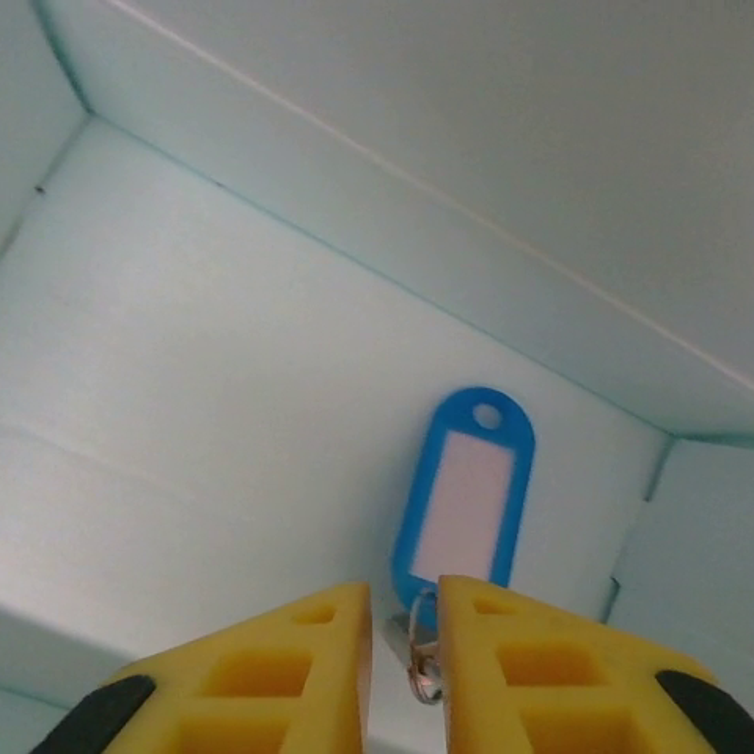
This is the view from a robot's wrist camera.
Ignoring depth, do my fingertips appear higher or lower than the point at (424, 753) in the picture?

higher

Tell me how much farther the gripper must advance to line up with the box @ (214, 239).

about 4.9 cm

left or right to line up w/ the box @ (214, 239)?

left

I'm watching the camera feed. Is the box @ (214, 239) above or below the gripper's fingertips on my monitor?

above

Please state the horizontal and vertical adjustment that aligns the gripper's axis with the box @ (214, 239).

3.6 cm left and 4.6 cm up

